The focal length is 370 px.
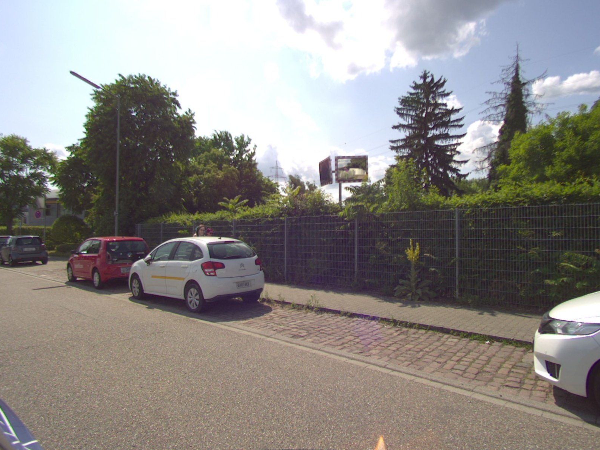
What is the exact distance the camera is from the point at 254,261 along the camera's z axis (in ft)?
26.8

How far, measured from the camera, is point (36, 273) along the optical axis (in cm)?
1593

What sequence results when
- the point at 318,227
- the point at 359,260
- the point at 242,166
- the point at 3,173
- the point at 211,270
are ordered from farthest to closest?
the point at 3,173 → the point at 242,166 → the point at 318,227 → the point at 359,260 → the point at 211,270

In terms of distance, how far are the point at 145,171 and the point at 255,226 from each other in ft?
49.3

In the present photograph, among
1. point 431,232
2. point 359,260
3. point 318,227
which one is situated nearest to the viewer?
point 431,232

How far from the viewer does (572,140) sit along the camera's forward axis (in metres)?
18.1

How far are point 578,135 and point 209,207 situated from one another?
827 inches

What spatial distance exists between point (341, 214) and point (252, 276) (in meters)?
3.46

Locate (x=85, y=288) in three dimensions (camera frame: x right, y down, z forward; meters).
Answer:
(-6.39, 1.84, 11.08)

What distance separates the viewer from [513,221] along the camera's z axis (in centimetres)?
820

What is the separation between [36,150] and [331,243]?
4690 cm

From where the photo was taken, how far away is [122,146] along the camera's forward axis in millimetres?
21152

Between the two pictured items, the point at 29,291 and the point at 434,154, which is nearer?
the point at 29,291

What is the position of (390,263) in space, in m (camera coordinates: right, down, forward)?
(2.24, 0.92, 9.24)

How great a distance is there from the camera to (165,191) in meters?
22.4

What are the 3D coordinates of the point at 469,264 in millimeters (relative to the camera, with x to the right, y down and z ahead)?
(3595, 806, 7960)

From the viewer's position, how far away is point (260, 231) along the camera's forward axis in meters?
12.8

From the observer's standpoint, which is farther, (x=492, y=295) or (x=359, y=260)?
(x=359, y=260)

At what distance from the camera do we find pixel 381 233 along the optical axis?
9.64 meters

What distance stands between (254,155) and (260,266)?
81.8ft

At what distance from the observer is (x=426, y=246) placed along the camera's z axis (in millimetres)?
8831

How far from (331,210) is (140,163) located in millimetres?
15382

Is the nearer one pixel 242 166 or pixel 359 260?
pixel 359 260
